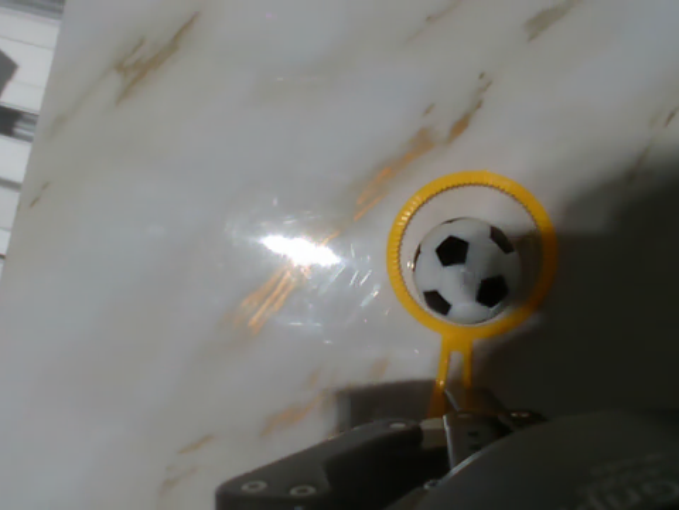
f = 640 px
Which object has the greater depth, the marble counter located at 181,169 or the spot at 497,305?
the marble counter located at 181,169

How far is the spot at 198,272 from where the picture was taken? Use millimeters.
236 mm

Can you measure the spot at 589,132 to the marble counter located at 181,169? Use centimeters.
14.8 cm

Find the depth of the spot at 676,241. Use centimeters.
22.5 cm

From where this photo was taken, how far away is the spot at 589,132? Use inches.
8.9 in

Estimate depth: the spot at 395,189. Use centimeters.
23.1 cm

